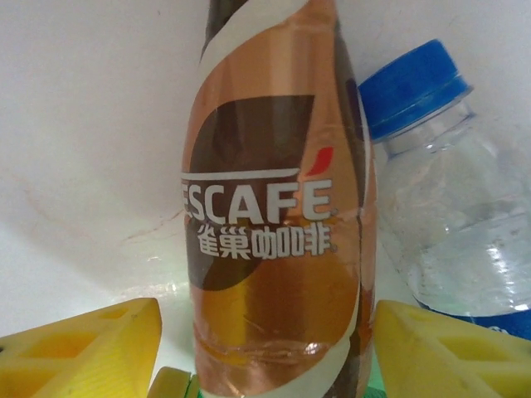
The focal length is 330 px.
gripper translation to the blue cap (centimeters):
right 4.1 / up 6.1 / forward 2.4
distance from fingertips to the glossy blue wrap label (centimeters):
6.5
